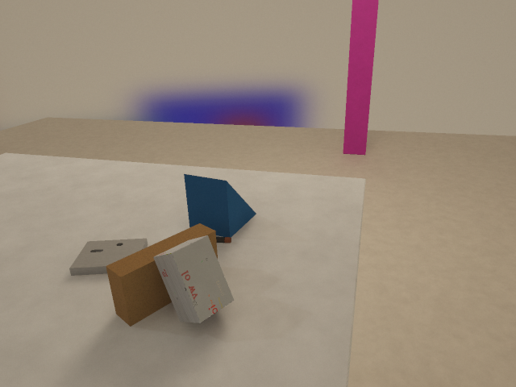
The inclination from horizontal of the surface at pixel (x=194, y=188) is 90 degrees.
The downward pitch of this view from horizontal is 23 degrees.
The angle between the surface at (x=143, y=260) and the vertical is 89 degrees.
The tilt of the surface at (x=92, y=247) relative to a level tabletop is 3 degrees.
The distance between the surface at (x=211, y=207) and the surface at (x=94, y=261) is 188 millimetres.
